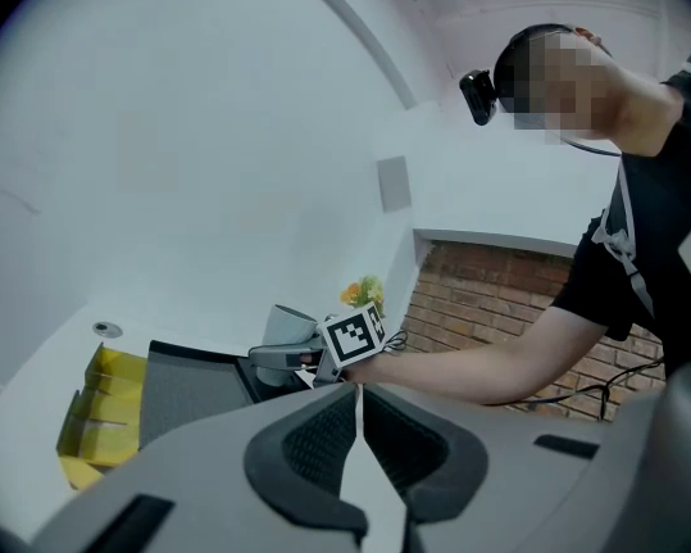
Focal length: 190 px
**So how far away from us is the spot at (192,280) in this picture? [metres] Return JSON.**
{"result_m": 0.445}

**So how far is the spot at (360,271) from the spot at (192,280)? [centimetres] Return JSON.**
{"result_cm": 59.0}

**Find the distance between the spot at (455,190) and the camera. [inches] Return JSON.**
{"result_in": 28.0}

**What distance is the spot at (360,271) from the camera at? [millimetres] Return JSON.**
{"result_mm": 807}

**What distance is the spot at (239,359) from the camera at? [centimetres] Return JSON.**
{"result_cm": 29.6}

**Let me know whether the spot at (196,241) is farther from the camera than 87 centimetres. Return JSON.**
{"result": false}

